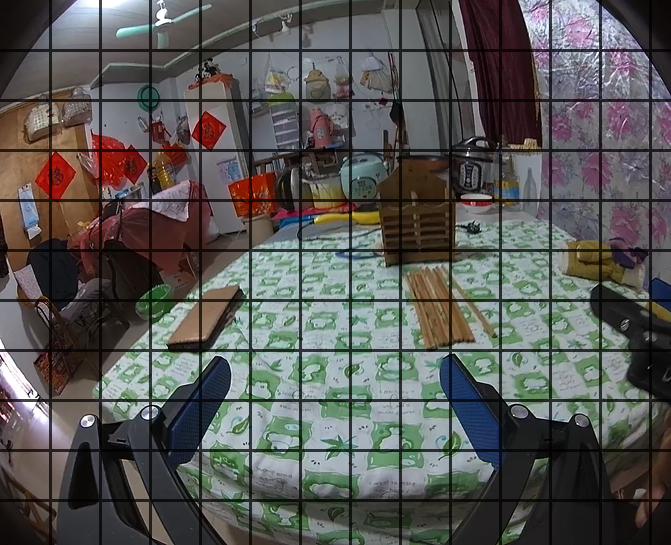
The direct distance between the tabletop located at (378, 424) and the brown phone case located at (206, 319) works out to 1.0 ft.
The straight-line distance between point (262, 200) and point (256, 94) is 4.3 ft.
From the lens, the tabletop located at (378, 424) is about 0.6 ft away.
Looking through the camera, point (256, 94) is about 6.7 ft away.
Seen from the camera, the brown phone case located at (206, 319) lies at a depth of 1.2 ft.
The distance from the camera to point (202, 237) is 6.5 ft.
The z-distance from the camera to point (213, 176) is 7.6 ft.
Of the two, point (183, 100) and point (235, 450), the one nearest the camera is point (235, 450).
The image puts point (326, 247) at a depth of 2.1 ft.
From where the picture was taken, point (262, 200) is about 6.7 ft away.
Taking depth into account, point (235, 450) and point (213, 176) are 9.1 ft apart.
